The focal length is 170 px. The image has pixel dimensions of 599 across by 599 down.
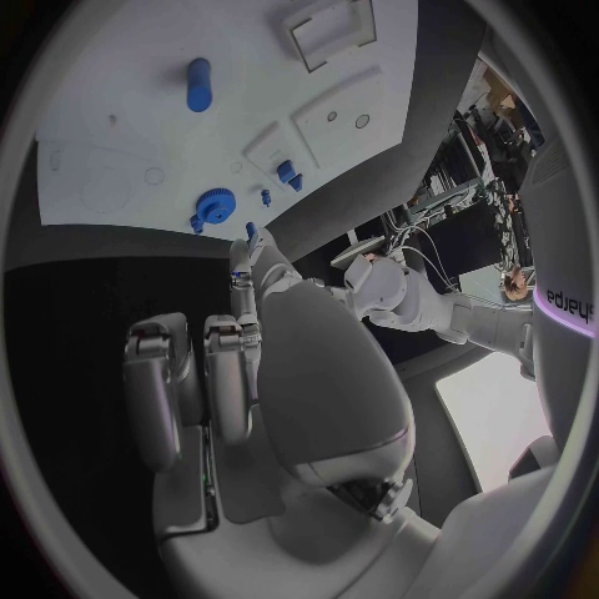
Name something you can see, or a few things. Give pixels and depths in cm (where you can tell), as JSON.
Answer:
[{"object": "gear", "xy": [215, 206], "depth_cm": 21.0}, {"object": "peg", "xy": [248, 231]}]

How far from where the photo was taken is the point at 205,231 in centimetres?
27.0

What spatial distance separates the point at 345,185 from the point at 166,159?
346 millimetres

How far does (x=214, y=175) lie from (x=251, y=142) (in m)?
0.058

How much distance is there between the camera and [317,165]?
0.240m

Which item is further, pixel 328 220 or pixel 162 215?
pixel 328 220

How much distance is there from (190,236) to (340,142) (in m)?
0.284

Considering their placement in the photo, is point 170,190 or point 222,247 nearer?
point 170,190

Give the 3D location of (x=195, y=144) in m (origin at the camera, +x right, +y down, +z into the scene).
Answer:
(-0.099, -0.124, 0.124)

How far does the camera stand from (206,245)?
328 mm

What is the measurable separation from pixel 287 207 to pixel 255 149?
0.572 ft

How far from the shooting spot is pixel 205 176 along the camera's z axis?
0.557 feet

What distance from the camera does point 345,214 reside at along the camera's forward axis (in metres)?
0.506

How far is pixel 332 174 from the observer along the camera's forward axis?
0.274m

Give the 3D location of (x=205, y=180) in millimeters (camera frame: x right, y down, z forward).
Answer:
(-112, -119, 175)

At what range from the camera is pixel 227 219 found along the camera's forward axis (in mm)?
274

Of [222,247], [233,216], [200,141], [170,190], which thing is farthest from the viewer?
[222,247]

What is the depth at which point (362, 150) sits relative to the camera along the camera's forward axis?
0.229 meters
